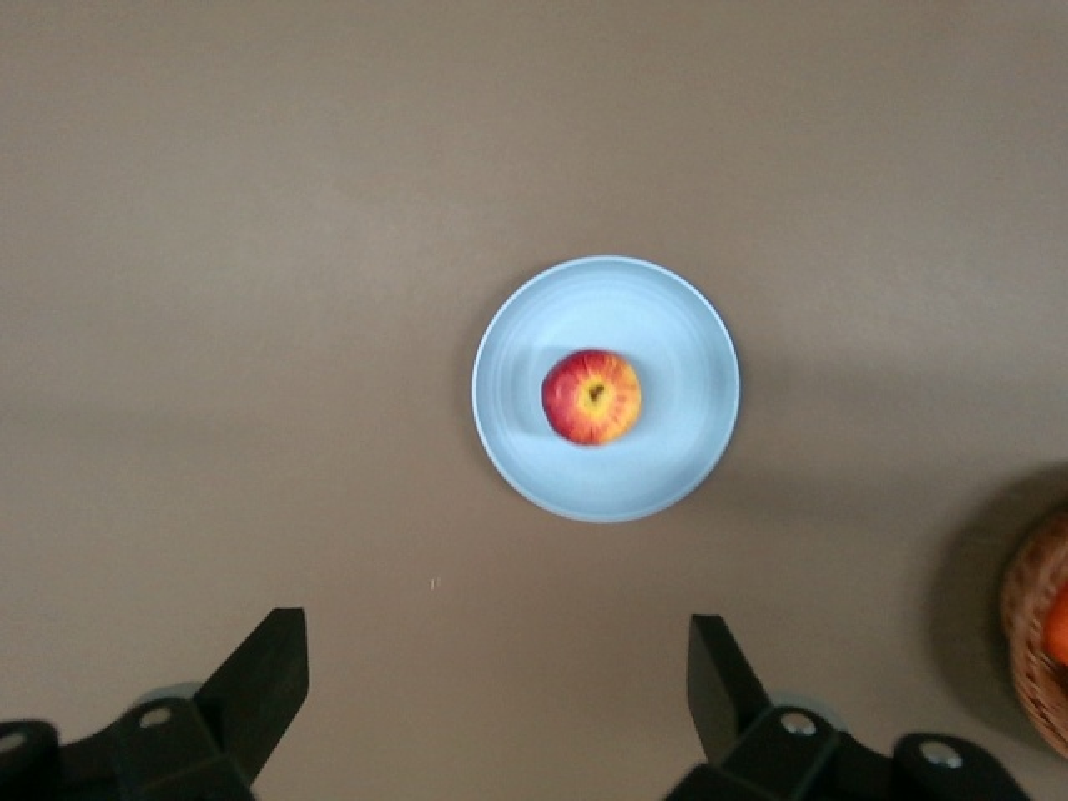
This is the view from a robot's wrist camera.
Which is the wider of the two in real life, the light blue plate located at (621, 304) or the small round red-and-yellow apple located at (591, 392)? The light blue plate.
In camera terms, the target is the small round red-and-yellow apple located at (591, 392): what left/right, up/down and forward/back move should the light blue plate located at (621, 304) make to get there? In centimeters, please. Left 2.6 cm, then down 6.8 cm, then back 4.5 cm.
